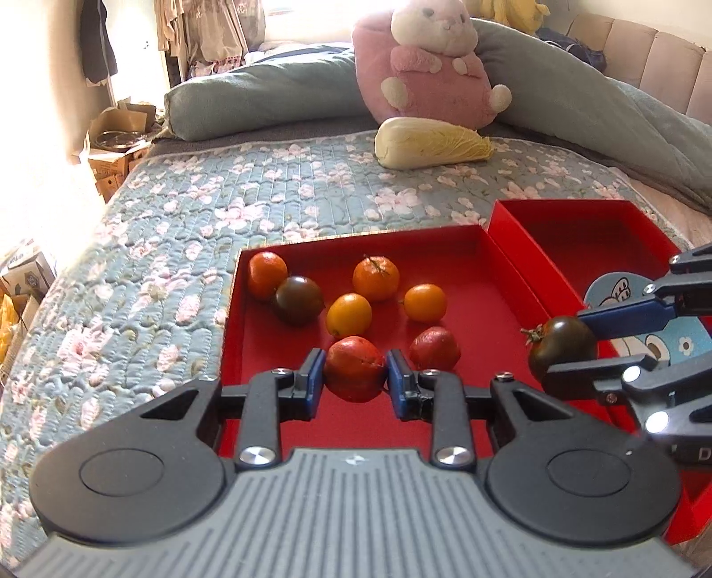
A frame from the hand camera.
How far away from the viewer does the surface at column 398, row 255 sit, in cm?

Roughly 32.4 cm from the viewpoint.

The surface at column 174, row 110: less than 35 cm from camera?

no

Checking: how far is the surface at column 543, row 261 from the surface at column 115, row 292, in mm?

approx 413 mm

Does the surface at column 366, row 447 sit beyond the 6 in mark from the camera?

yes

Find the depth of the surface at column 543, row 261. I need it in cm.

23.2 cm.

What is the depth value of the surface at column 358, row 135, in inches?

Maybe 24.1 in.

